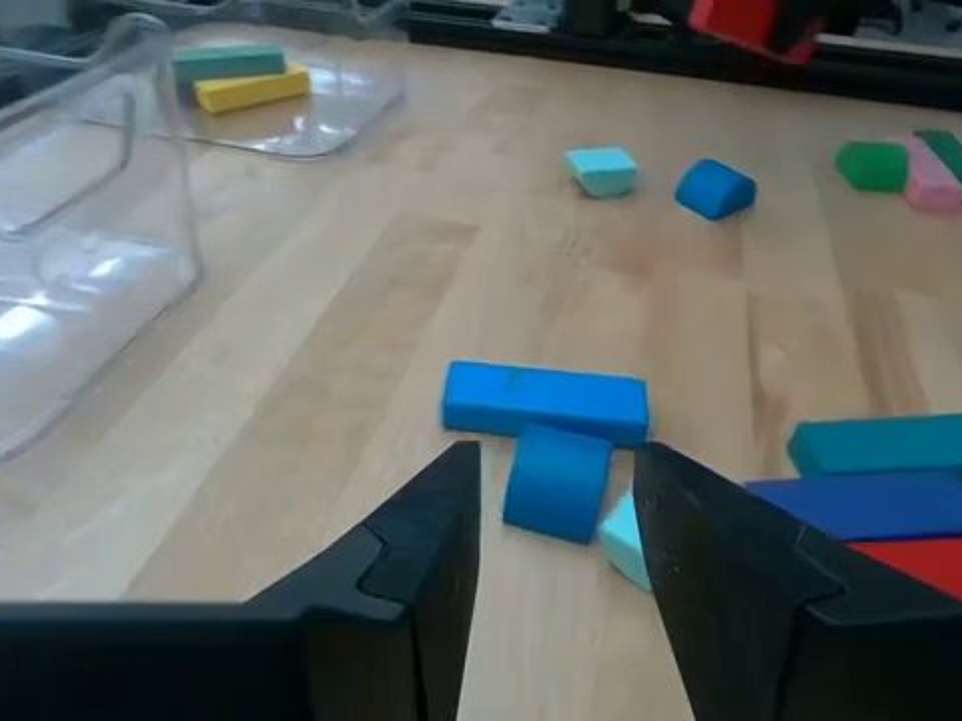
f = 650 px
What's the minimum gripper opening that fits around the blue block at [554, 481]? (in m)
0.032 m
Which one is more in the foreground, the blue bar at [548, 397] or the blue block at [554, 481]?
the blue block
